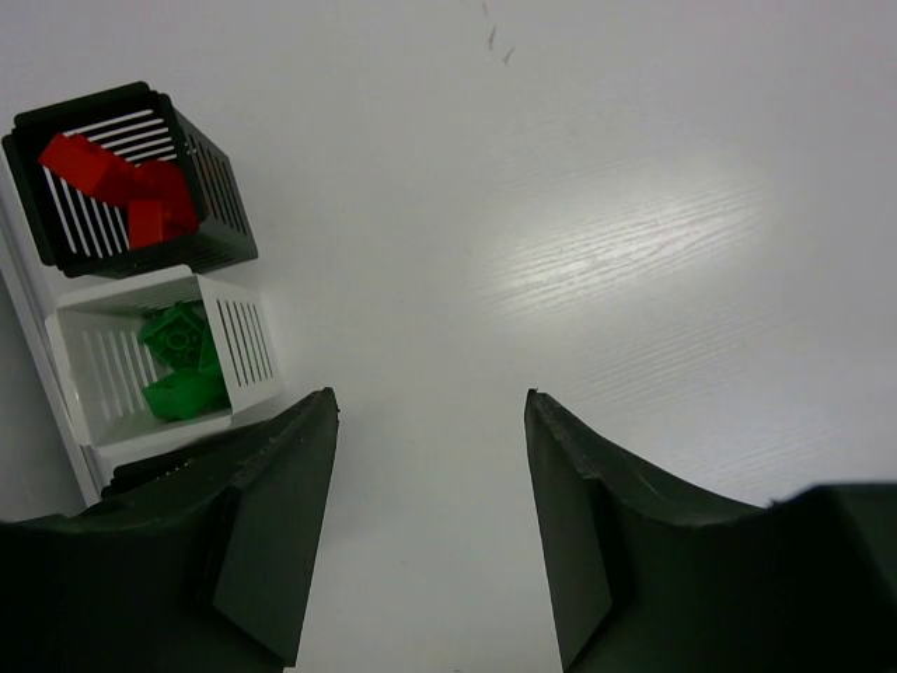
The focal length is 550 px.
How far laterally do the gripper fingers have to travel to be aligned with the white bin @ (104, 365) in inches? Format: JSON Use signs: + is right. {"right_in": -7.4}
Identify whether the black bin @ (79, 232) is left or right of the gripper in the image. Format: JSON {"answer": "left"}
How much distance separates the camera from the white bin @ (104, 365) in inches? Format: JSON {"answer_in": 12.0}
In gripper-forward terms, how far away is the black bin @ (79, 232) from the tips in inches? Format: JSON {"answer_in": 6.1}
